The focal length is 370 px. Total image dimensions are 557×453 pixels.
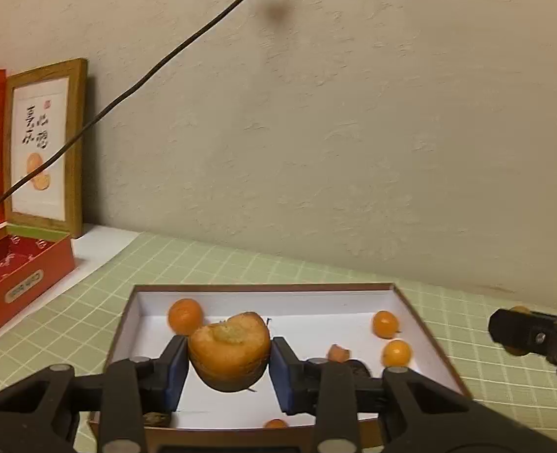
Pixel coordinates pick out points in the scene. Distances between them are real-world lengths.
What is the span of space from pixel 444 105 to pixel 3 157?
88.3cm

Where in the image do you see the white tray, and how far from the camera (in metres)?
[264,289], 0.441 metres

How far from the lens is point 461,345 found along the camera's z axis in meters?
0.417

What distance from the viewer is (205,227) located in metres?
0.652

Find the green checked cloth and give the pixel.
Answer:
(530, 396)

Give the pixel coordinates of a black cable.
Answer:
(141, 81)

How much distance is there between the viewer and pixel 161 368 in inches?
4.17

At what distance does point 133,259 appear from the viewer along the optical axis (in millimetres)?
556

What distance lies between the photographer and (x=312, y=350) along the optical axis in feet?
1.298

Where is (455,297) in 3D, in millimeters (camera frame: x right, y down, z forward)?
(280, 105, 521)

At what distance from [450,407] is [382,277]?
0.503 metres

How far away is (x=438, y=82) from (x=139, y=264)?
21.13 inches

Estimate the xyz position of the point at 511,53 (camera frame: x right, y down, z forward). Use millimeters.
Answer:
(360, -266, 427)

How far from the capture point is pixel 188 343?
14.3 cm

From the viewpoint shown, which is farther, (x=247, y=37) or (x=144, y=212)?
(x=144, y=212)

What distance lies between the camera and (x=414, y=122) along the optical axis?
0.508 metres

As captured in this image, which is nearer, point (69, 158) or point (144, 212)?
point (69, 158)

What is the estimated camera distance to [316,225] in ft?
1.975

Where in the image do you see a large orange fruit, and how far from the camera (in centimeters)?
[230, 347], 13.8 centimeters

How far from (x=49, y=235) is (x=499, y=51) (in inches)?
30.20

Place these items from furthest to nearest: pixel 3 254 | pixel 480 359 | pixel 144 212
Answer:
pixel 144 212, pixel 3 254, pixel 480 359
